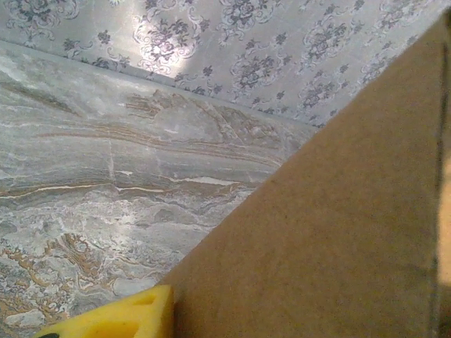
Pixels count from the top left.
gripper-frame in-plane fingertip move to the brown cardboard box at (x=314, y=280) ... right: 1.7 centimetres / up: 3.6 centimetres
